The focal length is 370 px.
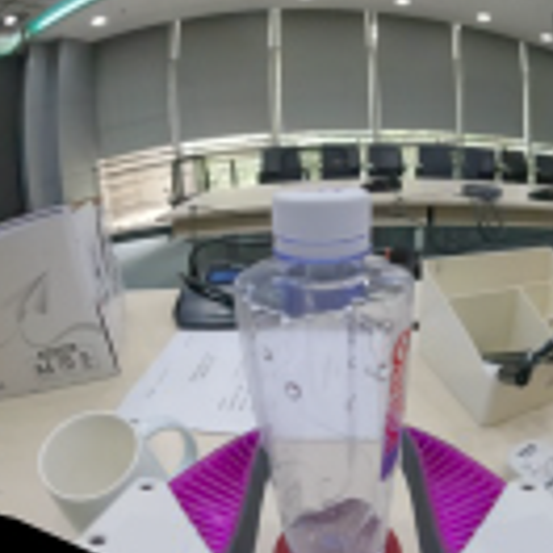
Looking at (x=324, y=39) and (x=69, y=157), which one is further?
(x=324, y=39)

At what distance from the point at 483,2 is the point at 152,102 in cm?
458.0

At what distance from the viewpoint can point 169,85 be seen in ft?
14.517

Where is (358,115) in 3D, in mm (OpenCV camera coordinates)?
(1056, -2261, 4661)

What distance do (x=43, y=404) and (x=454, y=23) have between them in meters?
6.145

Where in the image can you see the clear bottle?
(324, 412)

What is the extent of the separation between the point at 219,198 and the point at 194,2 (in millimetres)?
3383

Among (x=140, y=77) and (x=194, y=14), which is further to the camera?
(x=140, y=77)

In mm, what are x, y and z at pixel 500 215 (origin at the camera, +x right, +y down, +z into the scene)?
(1042, -302, 1480)

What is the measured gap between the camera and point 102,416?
0.725ft

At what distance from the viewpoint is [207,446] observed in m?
0.317

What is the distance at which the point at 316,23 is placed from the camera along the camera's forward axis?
4173 millimetres

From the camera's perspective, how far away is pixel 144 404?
0.381m

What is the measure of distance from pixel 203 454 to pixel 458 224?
155.5 centimetres

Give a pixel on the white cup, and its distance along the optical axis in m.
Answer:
(90, 467), 0.222 m

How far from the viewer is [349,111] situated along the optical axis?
4.635 metres

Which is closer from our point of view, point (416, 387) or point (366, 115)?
point (416, 387)

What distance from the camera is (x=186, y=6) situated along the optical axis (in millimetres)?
3572

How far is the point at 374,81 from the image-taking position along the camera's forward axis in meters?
4.484
